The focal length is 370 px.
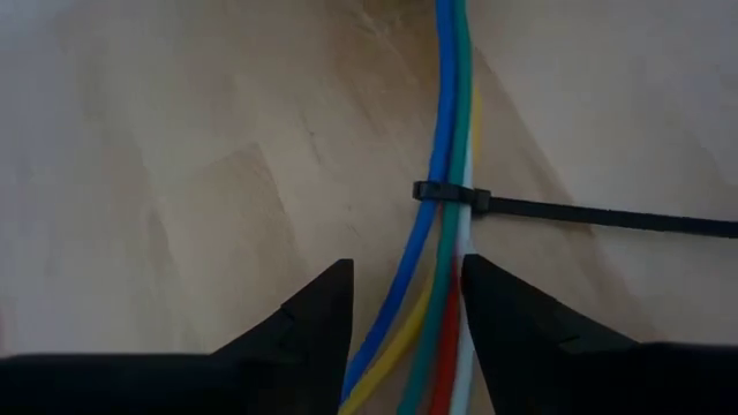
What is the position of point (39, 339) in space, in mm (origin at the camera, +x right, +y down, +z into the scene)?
(-114, 44, 127)

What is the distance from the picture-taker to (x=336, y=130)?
130mm

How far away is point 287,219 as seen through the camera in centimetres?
12.5

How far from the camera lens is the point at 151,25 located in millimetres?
151

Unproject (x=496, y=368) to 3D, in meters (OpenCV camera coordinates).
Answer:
(0.027, 0.035, 0.082)

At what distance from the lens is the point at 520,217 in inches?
4.46

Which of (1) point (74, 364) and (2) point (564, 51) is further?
(2) point (564, 51)

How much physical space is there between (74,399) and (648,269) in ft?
0.423

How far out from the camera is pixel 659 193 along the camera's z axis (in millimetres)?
110

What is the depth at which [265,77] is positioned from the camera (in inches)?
5.44

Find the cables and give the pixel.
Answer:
[444,265]

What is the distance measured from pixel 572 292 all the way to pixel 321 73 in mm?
110

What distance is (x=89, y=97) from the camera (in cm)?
14.7

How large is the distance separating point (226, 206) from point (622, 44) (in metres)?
0.144

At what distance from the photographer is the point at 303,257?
121mm

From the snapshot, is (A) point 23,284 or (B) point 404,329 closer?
(B) point 404,329

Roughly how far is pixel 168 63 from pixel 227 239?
0.077 meters

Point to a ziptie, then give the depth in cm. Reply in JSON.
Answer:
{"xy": [452, 195], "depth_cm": 11.1}
